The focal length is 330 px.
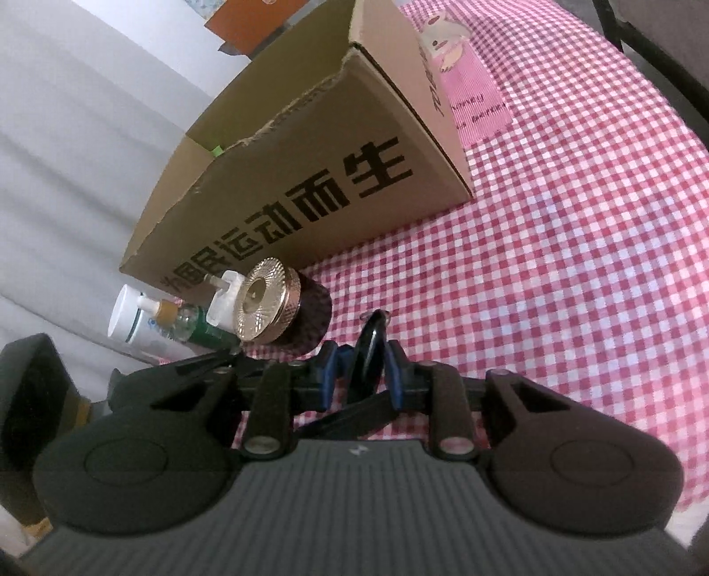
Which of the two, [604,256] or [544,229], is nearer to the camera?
[604,256]

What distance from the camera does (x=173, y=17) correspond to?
1109 millimetres

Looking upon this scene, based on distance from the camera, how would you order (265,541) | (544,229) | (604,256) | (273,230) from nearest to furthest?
1. (265,541)
2. (604,256)
3. (544,229)
4. (273,230)

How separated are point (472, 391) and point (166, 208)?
1.208ft

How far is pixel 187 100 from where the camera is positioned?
1.23 metres

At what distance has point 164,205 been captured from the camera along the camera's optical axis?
327 mm

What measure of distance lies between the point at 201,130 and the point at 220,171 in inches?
11.11

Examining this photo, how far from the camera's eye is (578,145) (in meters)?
0.15

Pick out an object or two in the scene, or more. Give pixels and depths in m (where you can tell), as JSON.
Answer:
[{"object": "green glass bottle", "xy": [199, 325]}, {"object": "white bottle", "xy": [133, 324], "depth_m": 0.226}, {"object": "pink printed packet", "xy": [470, 98], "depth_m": 0.216}]

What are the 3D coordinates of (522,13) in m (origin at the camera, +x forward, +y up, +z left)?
(0.217, 0.251, -0.155)

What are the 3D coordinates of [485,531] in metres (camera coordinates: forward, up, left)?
(0.035, -0.038, -0.018)

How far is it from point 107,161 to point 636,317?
1.58 metres

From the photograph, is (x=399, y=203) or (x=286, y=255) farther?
(x=286, y=255)

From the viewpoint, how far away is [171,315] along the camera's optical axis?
225 millimetres

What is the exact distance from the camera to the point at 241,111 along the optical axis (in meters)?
0.35

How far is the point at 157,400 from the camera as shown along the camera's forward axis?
0.212 feet

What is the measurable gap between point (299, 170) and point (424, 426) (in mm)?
135

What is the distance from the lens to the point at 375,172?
0.530 feet
